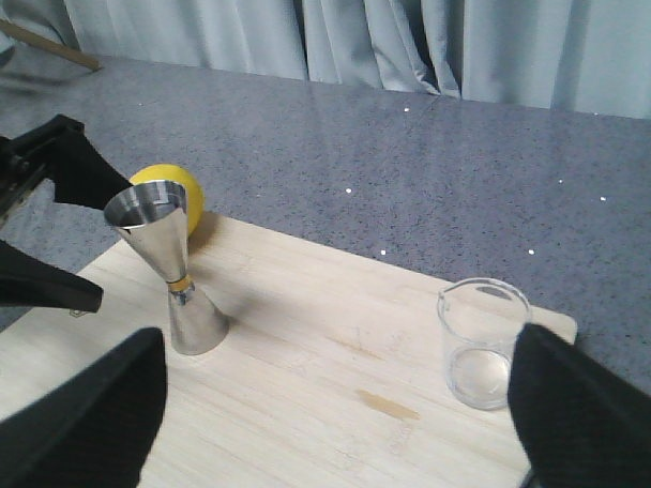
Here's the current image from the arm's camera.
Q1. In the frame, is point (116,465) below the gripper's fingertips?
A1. yes

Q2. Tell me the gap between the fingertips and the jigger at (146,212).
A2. roughly 234 mm

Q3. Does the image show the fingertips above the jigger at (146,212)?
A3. no

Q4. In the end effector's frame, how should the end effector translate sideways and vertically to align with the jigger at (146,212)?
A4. left 118 mm, down 35 mm

